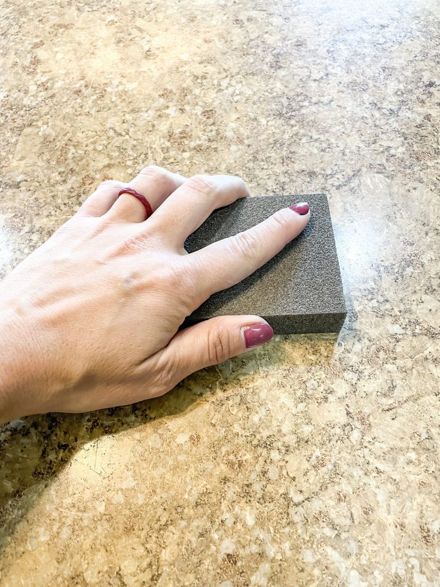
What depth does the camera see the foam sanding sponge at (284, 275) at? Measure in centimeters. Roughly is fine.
30 cm.
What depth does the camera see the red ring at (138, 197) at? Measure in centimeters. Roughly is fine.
32 cm.
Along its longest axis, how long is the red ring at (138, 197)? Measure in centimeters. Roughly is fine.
2 cm.
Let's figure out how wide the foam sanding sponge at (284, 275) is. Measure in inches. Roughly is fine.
4 in.
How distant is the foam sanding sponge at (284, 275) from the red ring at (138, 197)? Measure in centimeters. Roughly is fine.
9 cm.
